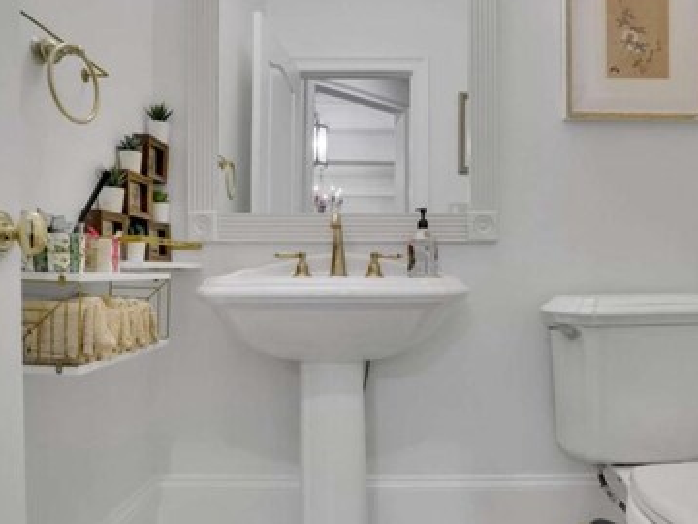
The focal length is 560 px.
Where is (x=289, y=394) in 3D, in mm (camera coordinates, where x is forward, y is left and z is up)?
(1689, 170, -399)

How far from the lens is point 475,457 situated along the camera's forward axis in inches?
64.7

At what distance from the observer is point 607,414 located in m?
1.39

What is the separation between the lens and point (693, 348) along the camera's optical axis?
1382 mm

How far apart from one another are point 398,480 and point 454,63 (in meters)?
1.25

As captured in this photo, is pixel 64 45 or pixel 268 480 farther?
pixel 268 480

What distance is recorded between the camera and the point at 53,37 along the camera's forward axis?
47.7 inches

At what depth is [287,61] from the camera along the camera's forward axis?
1.70m

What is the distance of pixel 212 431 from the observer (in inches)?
66.8

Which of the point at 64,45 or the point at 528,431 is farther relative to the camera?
the point at 528,431

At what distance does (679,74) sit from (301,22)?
45.0 inches

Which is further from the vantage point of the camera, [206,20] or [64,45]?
[206,20]

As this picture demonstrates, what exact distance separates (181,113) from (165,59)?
0.54ft

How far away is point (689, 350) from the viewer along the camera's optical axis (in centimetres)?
138

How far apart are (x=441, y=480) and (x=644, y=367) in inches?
26.3

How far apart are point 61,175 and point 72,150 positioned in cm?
7

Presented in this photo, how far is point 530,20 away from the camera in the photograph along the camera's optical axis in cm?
165

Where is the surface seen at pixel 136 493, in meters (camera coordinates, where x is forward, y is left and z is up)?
(1.57, 0.57, -0.63)

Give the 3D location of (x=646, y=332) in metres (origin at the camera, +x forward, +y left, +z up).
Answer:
(1.38, -0.77, -0.18)

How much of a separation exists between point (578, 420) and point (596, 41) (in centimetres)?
111

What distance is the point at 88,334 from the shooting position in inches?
41.9
